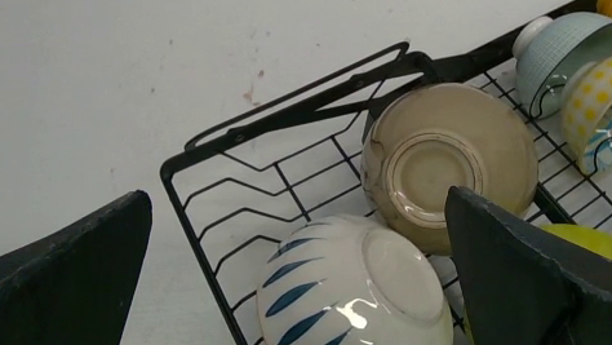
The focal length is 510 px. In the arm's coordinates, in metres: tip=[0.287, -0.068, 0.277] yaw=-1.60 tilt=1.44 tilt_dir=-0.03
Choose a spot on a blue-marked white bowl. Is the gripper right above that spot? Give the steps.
Blue-marked white bowl: at (354, 315)
Going straight down, the gripper lands at: (294, 295)
Offset right in the image ≈ 0.027 m
Offset up in the image ≈ -0.010 m
Image right, in the arm's axes = (cos(yaw), sin(yaw)) = (cos(-1.60), sin(-1.60)) = (-0.029, -1.000)
Image up, in the arm's axes = (-sin(yaw), cos(yaw)) = (1.000, -0.029)
Move = offset right × image right + offset up × image up = 0.027 × (-0.029, -1.000) + (-0.010) × (1.000, -0.029) = (-0.011, -0.027) m
Goal = tip + move = (0.287, -0.068) + (-0.011, -0.027) = (0.276, -0.095) m
Distance to move = √((-0.011)² + (-0.027)²) = 0.029 m
Lined up (within 0.02 m)? 0.029 ≥ 0.02, so no
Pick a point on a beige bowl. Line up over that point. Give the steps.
Beige bowl: at (446, 135)
Going straight down, the gripper lands at: (294, 295)
Offset right in the image ≈ 0.084 m
Offset up in the image ≈ 0.091 m
Image right, in the arm's axes = (cos(yaw), sin(yaw)) = (cos(-1.60), sin(-1.60)) = (-0.029, -1.000)
Image up, in the arm's axes = (-sin(yaw), cos(yaw)) = (1.000, -0.029)
Move = offset right × image right + offset up × image up = 0.084 × (-0.029, -1.000) + 0.091 × (1.000, -0.029) = (0.089, -0.087) m
Goal = tip + move = (0.287, -0.068) + (0.089, -0.087) = (0.376, -0.155) m
Distance to move = √(0.089² + (-0.087)²) = 0.124 m
Lined up before the move (within 0.02 m)? 0.124 ≥ 0.02, so no
